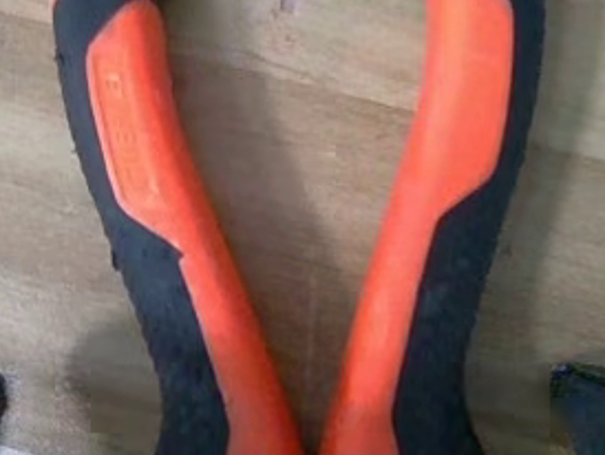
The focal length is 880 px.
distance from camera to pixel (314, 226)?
11.3 cm
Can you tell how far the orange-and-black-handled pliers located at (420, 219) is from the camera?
10.1 cm
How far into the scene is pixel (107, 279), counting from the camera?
11.4 cm
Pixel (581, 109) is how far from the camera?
11.5 cm
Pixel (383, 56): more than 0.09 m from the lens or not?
Yes
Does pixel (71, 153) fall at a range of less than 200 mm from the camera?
Yes
